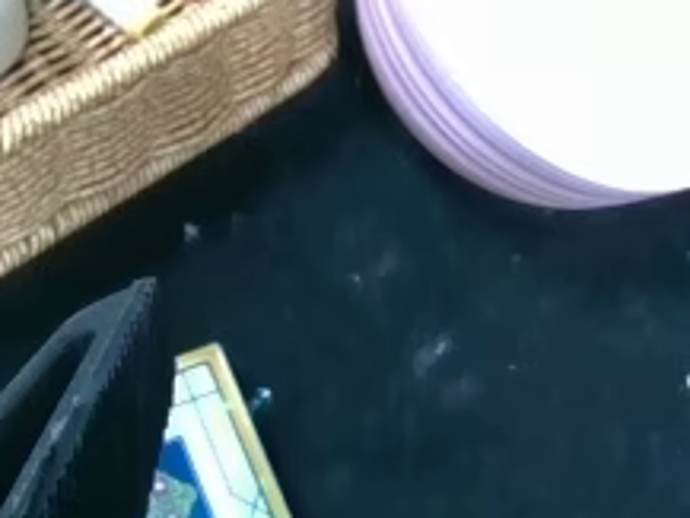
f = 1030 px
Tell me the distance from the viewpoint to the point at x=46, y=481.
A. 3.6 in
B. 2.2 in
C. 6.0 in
A
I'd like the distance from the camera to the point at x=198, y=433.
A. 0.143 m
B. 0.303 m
B
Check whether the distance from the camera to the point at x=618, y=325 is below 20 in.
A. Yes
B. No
A
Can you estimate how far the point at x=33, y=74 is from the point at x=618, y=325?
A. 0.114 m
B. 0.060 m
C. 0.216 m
C
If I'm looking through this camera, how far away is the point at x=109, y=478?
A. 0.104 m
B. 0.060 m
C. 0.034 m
A
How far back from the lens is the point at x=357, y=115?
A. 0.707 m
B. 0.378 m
B
